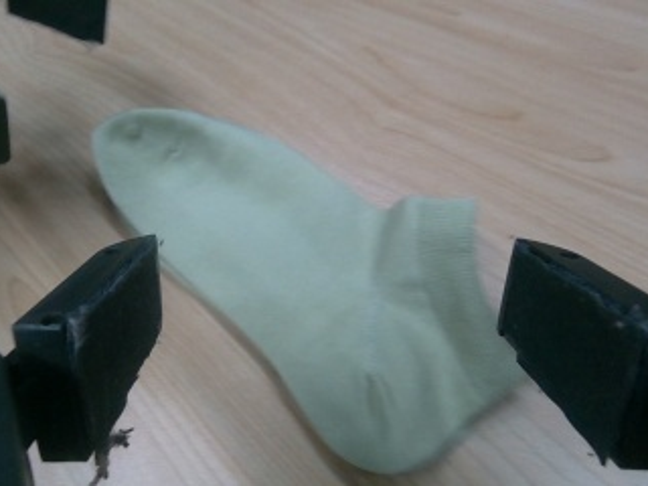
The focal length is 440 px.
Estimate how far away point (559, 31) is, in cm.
24.7
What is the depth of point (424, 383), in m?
0.15
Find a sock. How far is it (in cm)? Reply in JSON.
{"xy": [294, 252], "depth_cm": 18.7}
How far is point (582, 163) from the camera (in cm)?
19.4
